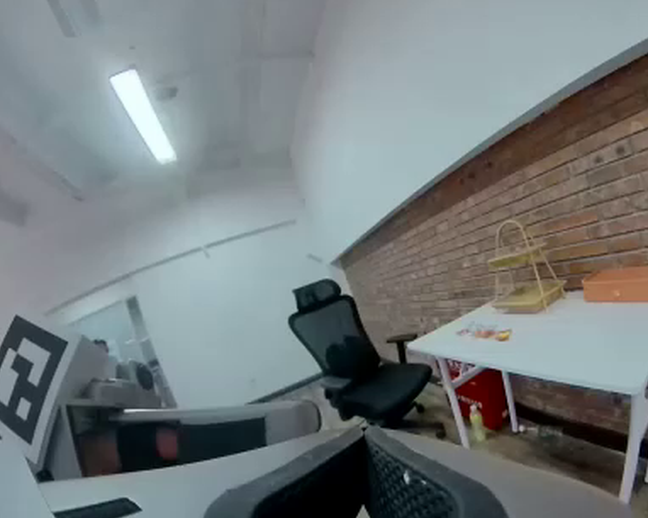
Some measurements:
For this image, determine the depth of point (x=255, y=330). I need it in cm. 309.4
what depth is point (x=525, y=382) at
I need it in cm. 98.6
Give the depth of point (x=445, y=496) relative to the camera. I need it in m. 0.046
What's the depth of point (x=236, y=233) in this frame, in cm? 330.9
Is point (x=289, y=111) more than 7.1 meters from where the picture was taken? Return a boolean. False
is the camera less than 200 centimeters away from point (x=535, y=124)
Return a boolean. True
